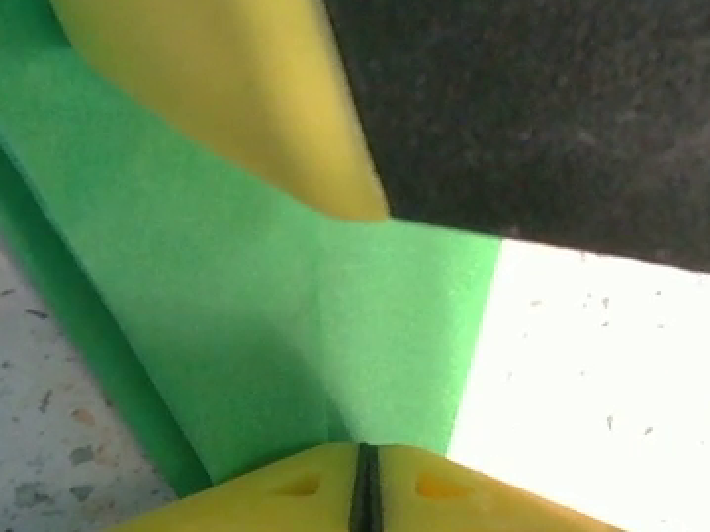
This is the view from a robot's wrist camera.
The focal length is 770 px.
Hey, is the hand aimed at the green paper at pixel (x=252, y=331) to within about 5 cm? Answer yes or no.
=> Yes
